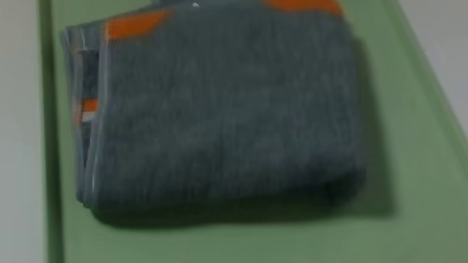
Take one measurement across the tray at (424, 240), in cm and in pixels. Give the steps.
Physical size ≈ 25.4 cm
Edges: (45, 140), (451, 114)
Size in the image = √((451 − 45)² + (140 − 114)²) = 407 px
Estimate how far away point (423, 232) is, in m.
0.450
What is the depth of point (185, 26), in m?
0.493
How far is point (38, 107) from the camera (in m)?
0.507
